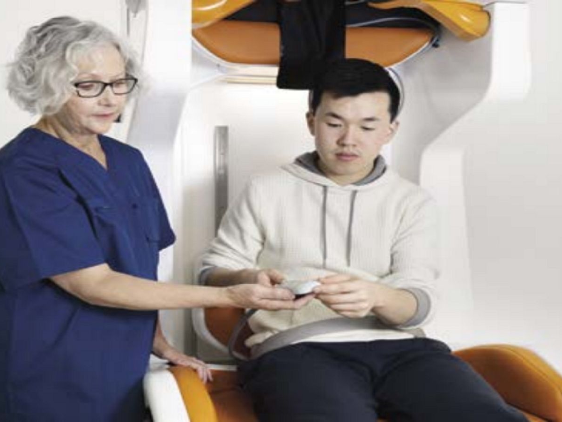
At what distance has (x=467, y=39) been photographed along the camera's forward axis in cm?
201

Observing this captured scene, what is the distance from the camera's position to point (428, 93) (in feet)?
7.05

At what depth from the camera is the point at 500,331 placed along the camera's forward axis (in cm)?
262

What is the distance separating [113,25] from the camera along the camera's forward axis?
2688 mm

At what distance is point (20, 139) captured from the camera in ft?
5.09

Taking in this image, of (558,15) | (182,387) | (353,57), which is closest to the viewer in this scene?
(182,387)

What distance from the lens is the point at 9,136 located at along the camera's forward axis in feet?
8.44

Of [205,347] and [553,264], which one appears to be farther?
[553,264]

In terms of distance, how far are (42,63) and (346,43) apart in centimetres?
72

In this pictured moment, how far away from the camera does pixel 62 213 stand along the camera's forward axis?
1507 mm

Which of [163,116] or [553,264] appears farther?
[553,264]

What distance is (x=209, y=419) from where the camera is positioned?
58.2 inches

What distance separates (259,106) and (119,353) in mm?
745

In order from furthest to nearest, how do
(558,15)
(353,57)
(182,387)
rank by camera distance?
(558,15)
(353,57)
(182,387)

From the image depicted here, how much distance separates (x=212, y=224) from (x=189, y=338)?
23cm

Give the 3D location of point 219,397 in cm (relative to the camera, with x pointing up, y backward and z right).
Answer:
(-30, -172, -10)

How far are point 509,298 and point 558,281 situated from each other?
0.15 m

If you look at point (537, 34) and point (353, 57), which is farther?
point (537, 34)

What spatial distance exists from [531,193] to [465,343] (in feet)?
3.25

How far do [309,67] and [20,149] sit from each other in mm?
680

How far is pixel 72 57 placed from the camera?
1.51 meters

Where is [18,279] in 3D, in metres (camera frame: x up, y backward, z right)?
(-0.10, -1.49, -0.37)

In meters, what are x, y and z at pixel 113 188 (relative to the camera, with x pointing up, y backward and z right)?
(0.03, -1.61, -0.26)
